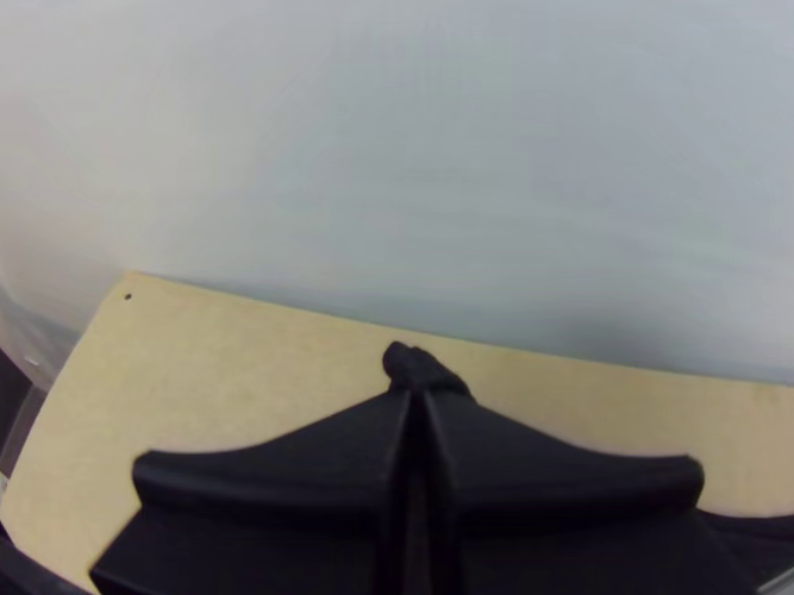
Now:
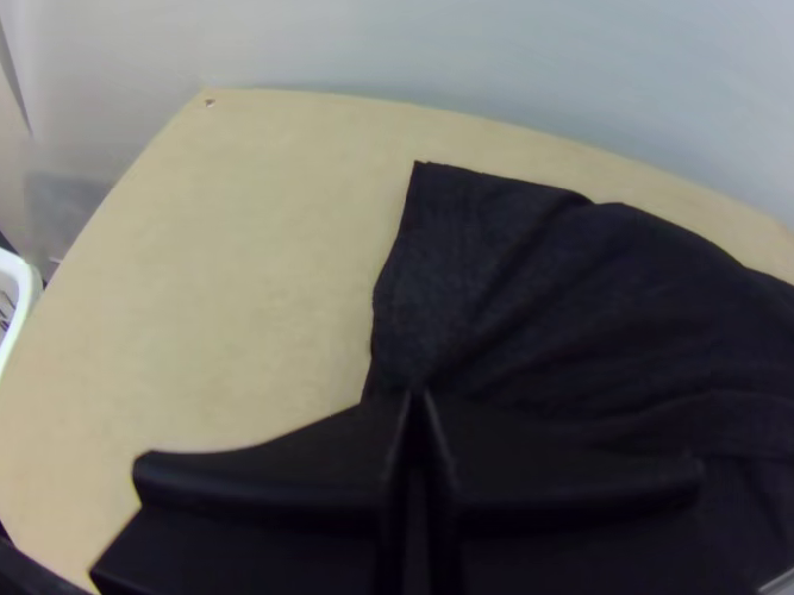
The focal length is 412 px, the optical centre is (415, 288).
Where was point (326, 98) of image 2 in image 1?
[238, 305]
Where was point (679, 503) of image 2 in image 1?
on the gripper
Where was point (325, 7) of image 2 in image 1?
[220, 208]
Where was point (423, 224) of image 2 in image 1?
hidden
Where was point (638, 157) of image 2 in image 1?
[590, 343]
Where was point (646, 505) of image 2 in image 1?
on the gripper
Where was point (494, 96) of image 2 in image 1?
[418, 300]
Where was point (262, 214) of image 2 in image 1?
hidden
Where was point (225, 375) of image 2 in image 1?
out of view
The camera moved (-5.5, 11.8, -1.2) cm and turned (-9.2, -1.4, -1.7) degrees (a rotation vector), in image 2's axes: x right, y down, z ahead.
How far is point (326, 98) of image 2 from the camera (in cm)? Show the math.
In image 1: (238, 305)
Lens distortion: too large to triangulate
Depth ≈ 30.7 cm
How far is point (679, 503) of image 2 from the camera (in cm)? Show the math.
In image 1: it moves with the camera, so can't triangulate
Depth ≈ 3.8 cm
